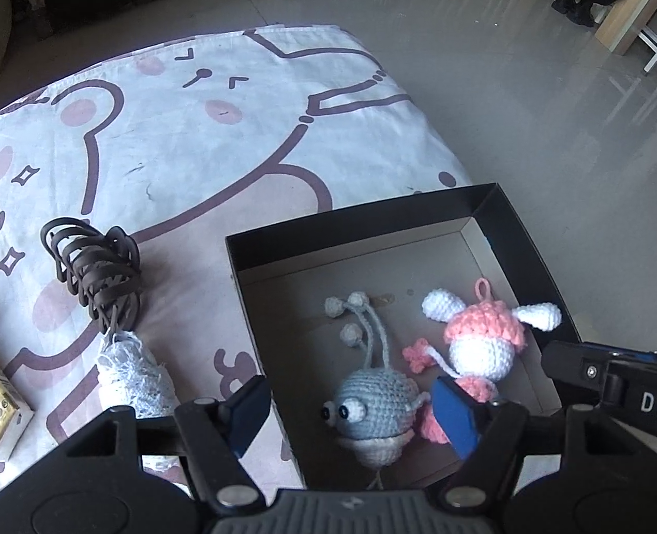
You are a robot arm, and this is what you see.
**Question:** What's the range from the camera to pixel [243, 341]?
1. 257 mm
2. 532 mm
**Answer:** 1

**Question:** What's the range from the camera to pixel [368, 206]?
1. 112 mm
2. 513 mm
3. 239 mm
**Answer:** 3

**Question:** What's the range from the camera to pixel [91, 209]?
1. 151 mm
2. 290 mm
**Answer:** 2

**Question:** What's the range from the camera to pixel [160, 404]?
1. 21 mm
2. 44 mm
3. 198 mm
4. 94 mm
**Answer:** 3

